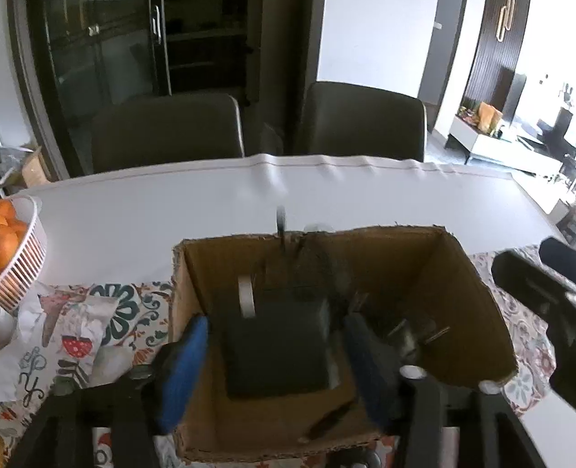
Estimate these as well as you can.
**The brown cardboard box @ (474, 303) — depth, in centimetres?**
19.4

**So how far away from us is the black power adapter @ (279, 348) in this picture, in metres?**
0.093

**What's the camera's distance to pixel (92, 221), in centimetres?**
40.6

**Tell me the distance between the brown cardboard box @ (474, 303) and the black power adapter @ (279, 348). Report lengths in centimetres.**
19.1

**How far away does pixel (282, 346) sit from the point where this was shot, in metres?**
0.094

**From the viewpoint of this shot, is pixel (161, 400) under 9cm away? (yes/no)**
Yes

